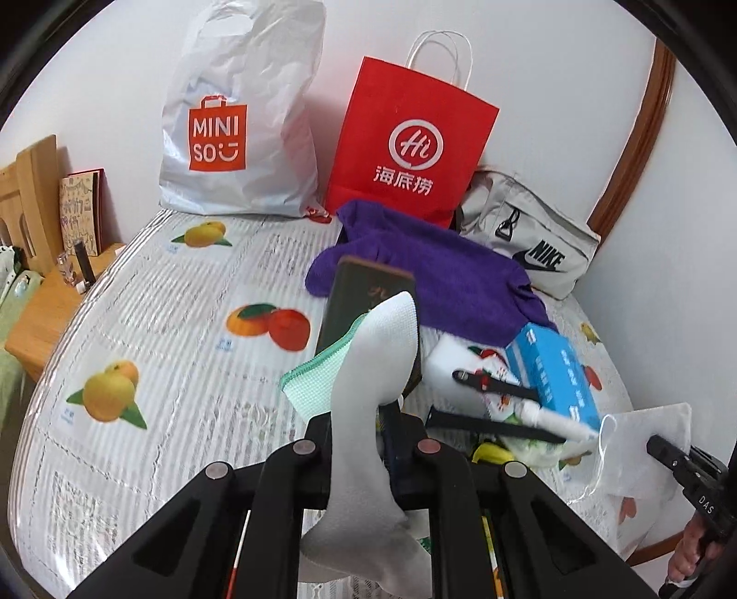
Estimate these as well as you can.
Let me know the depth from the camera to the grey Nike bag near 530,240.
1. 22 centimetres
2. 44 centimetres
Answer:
2
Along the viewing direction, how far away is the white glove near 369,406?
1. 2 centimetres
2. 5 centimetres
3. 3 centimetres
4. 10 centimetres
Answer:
4
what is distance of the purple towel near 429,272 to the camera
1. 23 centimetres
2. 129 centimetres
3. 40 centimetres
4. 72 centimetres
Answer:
3
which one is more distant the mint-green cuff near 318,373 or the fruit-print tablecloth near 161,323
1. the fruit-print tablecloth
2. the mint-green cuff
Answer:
1
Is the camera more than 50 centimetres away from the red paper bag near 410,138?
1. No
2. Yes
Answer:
1
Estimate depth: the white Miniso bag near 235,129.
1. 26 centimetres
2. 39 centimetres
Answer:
1
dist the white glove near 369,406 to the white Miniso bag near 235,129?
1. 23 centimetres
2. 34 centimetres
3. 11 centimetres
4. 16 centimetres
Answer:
2
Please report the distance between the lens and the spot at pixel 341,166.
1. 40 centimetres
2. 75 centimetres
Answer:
1
